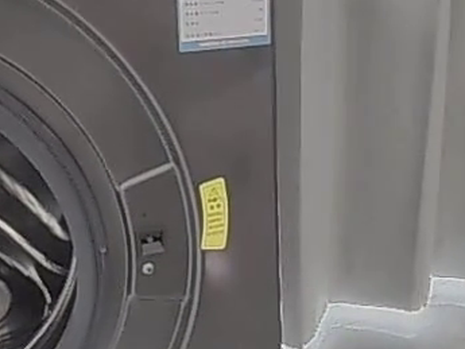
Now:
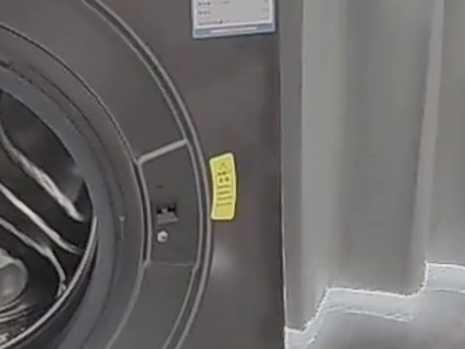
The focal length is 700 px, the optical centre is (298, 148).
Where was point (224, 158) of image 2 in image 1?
[214, 183]
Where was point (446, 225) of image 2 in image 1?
[452, 238]
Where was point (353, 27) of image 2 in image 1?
[355, 33]
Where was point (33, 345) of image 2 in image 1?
out of view
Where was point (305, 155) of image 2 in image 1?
[304, 167]
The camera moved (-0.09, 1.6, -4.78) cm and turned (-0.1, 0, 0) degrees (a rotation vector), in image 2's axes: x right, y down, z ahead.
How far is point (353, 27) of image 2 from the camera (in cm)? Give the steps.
Same point in image 1: (355, 33)
Lens distortion: small
Without the rotation = (355, 33) rotated by (0.1, 0, 0) degrees = (355, 32)
Parallax in y = 32 - 27 = 5 px, too small to triangulate
Depth by eye ≈ 114.5 cm
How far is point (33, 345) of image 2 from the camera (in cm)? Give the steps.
Same point in image 1: out of view, so can't triangulate
Depth by eye ≈ 58.3 cm
